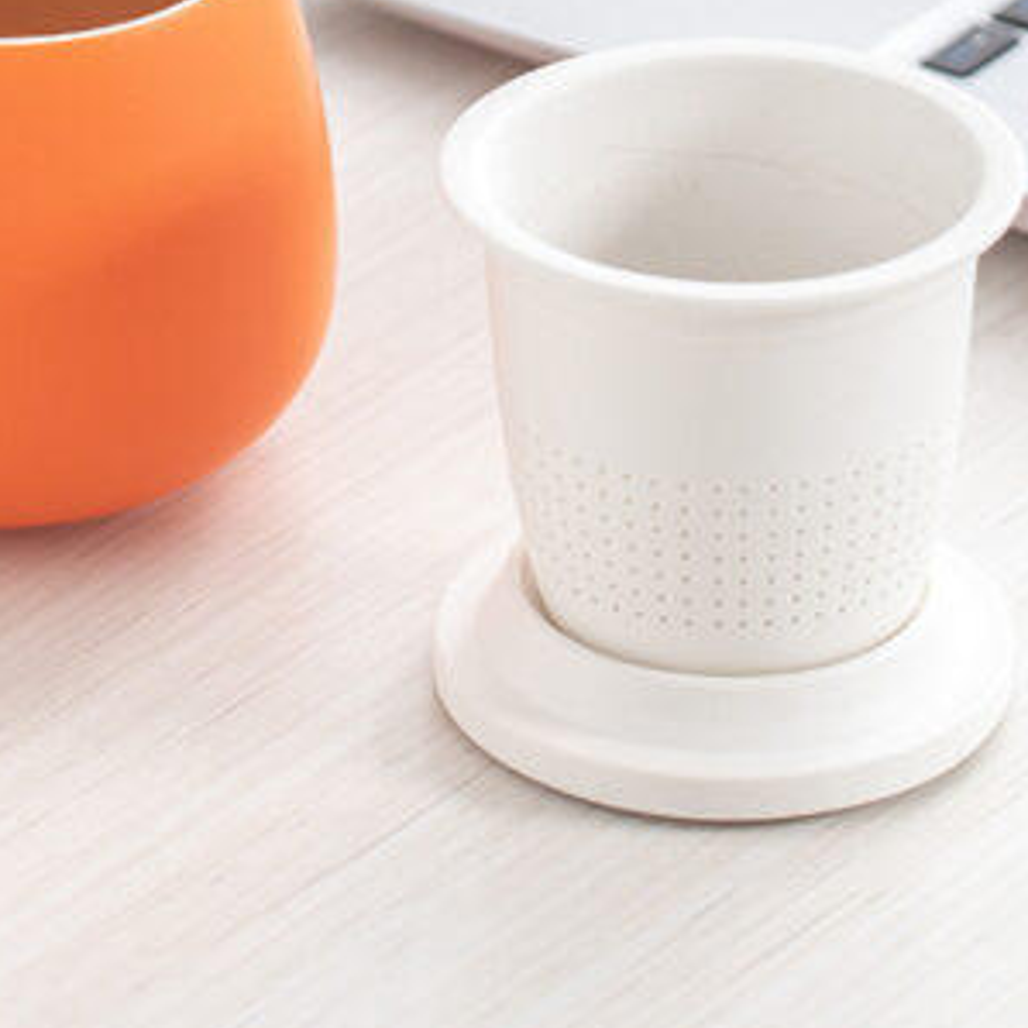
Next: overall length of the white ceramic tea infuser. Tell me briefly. Around 10 cm long.
